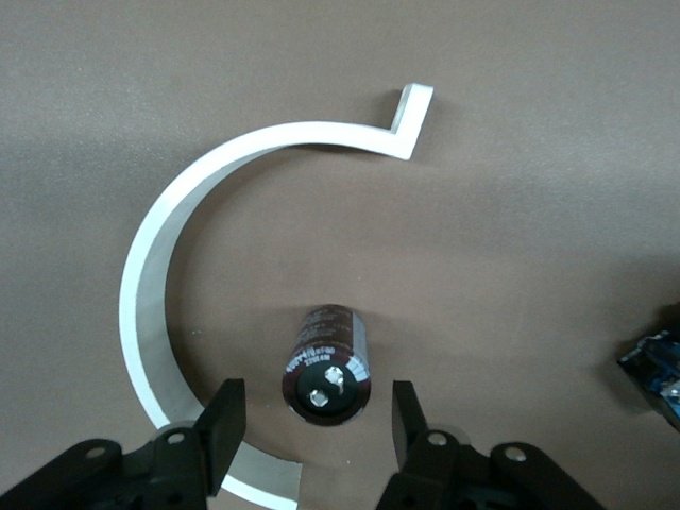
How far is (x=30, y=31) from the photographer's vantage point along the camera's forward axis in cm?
15.7

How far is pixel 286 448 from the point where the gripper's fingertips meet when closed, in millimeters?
42

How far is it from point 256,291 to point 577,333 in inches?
5.53

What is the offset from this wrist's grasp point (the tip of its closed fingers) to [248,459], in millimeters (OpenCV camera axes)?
(-32, 27, 19)

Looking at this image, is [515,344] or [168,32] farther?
[515,344]

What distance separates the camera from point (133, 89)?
0.16 m

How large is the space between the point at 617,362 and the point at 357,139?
151mm

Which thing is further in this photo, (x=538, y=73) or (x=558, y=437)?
(x=558, y=437)

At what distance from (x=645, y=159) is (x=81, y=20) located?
0.23 meters

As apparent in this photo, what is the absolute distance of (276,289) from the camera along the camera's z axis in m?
0.18

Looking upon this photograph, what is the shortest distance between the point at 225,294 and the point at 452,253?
98 millimetres

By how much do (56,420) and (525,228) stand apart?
22.9cm

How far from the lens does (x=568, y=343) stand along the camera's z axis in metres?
0.18

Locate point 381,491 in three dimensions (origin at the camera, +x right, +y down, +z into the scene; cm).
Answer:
(1.9, 11.1, 19.6)

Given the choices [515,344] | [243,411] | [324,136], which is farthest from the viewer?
[515,344]

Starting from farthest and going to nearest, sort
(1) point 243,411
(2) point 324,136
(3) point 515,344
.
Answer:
(3) point 515,344 → (1) point 243,411 → (2) point 324,136

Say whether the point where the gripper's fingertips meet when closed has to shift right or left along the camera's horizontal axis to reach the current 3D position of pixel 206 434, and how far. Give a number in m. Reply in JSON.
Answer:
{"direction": "left", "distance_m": 0.030}

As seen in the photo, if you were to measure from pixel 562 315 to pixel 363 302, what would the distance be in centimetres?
8.6

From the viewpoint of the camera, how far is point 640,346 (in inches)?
6.98

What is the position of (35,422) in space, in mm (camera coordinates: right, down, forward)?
(-145, 77, 193)

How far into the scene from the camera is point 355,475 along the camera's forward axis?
195 millimetres

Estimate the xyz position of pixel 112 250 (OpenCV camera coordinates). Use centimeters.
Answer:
(-9.8, -0.4, 17.4)

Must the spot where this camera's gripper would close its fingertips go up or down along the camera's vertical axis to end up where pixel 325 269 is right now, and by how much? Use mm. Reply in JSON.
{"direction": "up", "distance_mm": 58}

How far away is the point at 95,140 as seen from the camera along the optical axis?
165mm

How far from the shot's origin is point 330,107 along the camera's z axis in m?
0.16

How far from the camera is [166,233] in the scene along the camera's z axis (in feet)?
0.51
